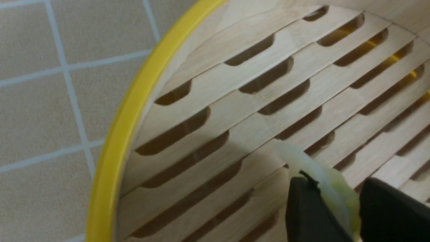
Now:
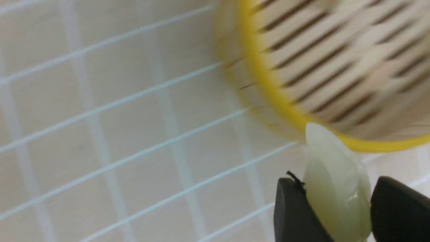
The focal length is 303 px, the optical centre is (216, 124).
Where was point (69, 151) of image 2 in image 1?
out of view
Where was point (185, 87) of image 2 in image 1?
out of view
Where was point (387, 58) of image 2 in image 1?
out of view
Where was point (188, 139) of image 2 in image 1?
out of view
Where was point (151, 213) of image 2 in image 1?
out of view
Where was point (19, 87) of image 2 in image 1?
out of view
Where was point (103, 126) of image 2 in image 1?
out of view
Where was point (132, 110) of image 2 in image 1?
out of view
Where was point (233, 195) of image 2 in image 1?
out of view
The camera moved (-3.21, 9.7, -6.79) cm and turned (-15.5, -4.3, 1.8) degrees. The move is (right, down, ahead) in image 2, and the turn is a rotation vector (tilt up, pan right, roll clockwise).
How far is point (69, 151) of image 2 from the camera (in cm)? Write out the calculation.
In image 1: out of view, so can't triangulate
Depth ≈ 21.0 cm
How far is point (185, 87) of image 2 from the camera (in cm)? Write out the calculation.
In image 1: out of view, so can't triangulate
Depth ≈ 22.1 cm
